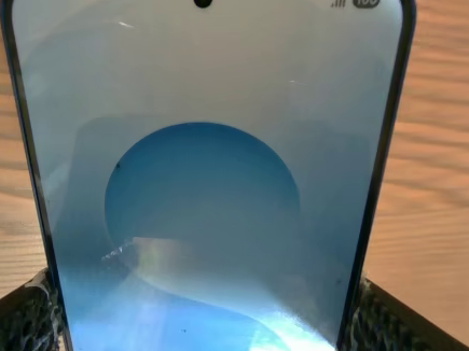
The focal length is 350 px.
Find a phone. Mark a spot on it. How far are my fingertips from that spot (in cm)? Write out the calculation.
Where the fingertips would meet: pixel (204, 297), depth: about 9.5 cm
Phone: pixel (208, 87), depth: about 7.1 cm
Ahead = object depth - fingertip depth = 7.1 - 9.5 = -2.4 cm
Right of the fingertips: about 0.1 cm
Down from the fingertips: about -5.1 cm
Distance = sqrt(ahead^2 + right^2 + down^2) = sqrt((-2.4)^2 + 0.1^2 + (-5.1)^2) = 5.6 cm
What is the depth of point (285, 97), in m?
0.07
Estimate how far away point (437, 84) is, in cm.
19.0
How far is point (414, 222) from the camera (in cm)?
21.0
